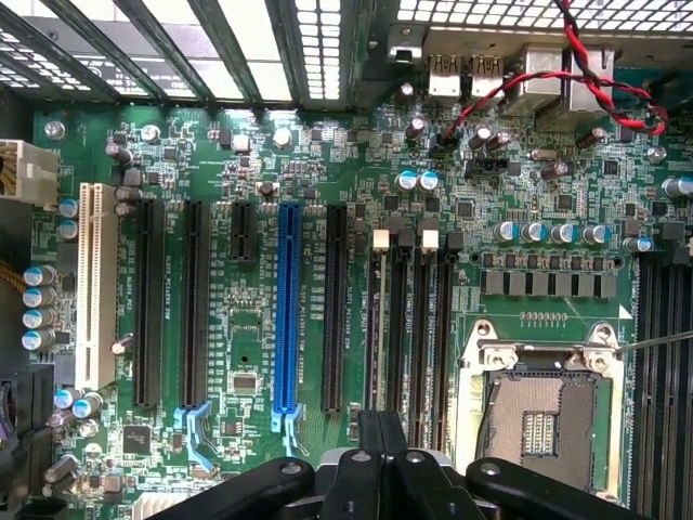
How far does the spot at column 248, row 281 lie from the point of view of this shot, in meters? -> Approx. 0.19 meters.
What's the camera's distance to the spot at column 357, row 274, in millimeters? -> Approx. 192 millimeters.
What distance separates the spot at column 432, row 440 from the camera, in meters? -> Approx. 0.19 meters.
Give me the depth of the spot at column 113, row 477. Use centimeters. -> Approx. 19 centimeters.
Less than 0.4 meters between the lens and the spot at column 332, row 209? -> Yes.
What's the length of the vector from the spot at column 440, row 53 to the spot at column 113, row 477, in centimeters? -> Approx. 23 centimeters.
